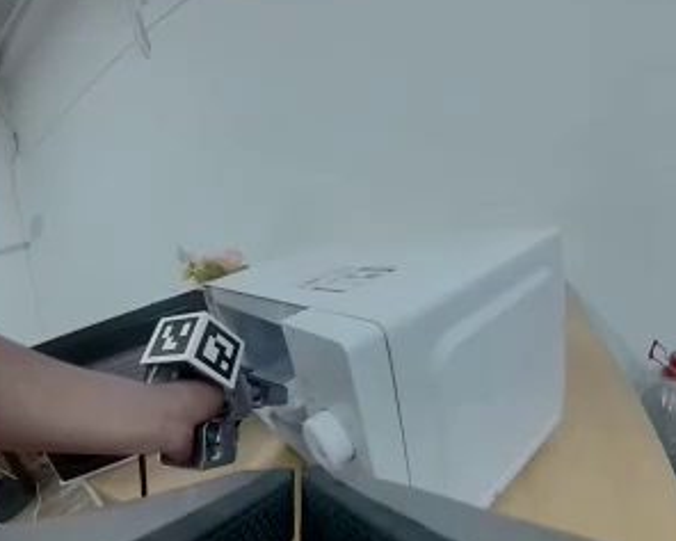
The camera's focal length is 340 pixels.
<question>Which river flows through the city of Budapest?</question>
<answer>The Danube</answer>
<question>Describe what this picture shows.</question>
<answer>A person's arm reaches in from the left with a gripper topped by a black-and-white patterned cube, beside a white microwave on a wooden surface against a pale wall.</answer>
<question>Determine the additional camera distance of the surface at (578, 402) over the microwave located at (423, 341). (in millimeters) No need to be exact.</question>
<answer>About 216 mm</answer>
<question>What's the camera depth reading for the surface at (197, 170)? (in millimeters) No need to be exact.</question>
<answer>About 1328 mm</answer>
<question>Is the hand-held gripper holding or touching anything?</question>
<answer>It is up against the front of the white microwave, near its knob, but it's hard to tell whether it is gripping anything.</answer>
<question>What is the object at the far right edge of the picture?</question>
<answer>It looks like a clear container with a red top, partly cut off by the edge.</answer>
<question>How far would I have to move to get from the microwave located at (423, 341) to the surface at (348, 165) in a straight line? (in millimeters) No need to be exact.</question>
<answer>About 966 mm</answer>
